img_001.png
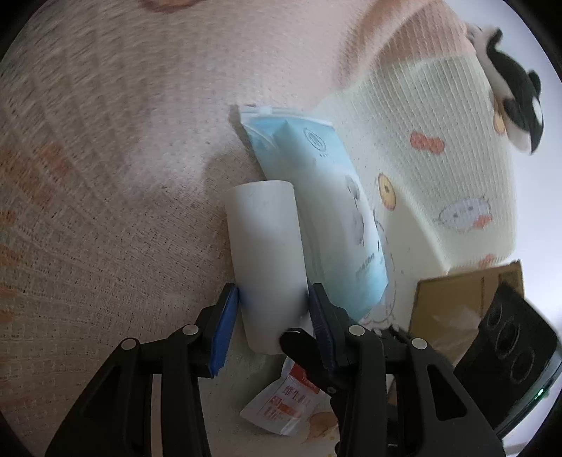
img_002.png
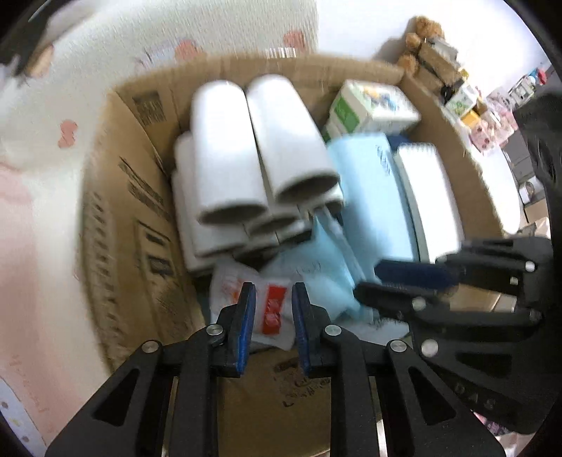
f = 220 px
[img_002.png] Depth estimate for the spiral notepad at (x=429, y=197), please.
Roughly 16.2 cm from the viewpoint.
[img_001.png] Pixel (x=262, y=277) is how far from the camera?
Around 11.0 cm.
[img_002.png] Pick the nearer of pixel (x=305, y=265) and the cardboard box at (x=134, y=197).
Pretty sure it's the cardboard box at (x=134, y=197).
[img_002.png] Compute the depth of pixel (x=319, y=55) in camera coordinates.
Roughly 14.6 cm.
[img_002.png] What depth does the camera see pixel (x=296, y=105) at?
About 14.2 cm from the camera.
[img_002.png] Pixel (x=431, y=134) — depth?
17.5 cm from the camera.
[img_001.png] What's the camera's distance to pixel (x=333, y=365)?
I'd estimate 6.5 cm.
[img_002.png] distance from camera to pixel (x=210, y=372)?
5.7 cm.
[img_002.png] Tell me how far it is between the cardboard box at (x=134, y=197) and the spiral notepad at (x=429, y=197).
About 23.8 cm.
